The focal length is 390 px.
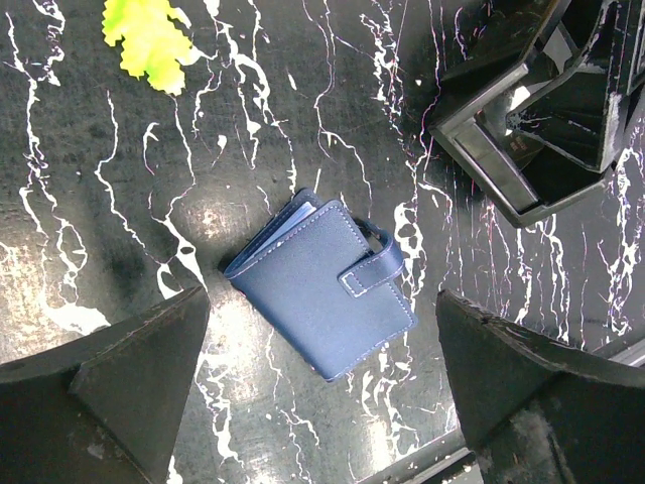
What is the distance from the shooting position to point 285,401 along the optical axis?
26.1 centimetres

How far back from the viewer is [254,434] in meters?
0.253

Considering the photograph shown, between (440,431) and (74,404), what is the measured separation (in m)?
0.326

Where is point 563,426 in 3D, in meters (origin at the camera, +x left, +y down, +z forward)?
(-0.043, 0.032, 0.069)

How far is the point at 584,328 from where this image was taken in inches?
16.58

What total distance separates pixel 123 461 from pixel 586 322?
1.545ft

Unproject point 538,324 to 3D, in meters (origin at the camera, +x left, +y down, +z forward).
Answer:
(-0.211, 0.077, 0.383)

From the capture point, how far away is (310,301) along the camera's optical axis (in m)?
0.240

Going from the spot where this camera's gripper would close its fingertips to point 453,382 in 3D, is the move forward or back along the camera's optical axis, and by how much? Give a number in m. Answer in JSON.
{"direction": "back", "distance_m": 0.021}

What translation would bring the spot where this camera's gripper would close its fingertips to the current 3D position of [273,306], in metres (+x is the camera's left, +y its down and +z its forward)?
(0.028, 0.017, 0.084)

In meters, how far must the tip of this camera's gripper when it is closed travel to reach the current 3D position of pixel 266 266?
0.085

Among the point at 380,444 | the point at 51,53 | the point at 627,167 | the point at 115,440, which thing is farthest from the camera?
the point at 627,167

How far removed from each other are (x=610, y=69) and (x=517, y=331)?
174 millimetres

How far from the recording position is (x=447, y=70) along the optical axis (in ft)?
0.983

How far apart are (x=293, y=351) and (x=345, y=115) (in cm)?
16.1

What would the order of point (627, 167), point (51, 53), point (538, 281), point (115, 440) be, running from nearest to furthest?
point (115, 440) → point (51, 53) → point (538, 281) → point (627, 167)

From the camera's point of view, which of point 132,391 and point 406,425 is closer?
point 132,391

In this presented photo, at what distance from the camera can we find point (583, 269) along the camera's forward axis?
1.345 feet

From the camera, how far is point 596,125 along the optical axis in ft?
0.756

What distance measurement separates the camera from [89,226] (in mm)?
200

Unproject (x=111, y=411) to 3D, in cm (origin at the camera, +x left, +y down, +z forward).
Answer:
(4.5, 3.5, 8.2)

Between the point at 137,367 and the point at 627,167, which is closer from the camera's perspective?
the point at 137,367

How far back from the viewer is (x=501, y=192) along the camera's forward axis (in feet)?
0.959

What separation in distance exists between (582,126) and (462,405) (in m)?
0.206

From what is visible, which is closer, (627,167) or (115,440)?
(115,440)

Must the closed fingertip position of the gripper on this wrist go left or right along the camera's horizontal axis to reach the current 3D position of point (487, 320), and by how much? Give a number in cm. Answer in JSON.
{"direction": "right", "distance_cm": 4.7}

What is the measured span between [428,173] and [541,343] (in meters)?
0.225
